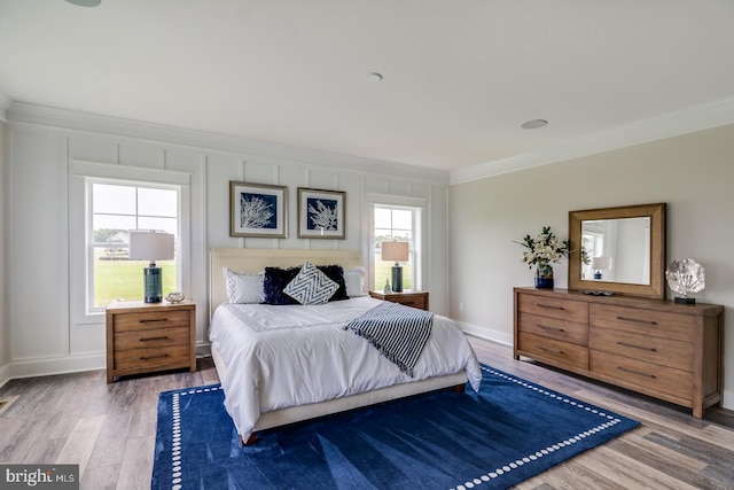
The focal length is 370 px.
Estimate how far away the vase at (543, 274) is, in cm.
425.0
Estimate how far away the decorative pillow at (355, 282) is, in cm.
455.1
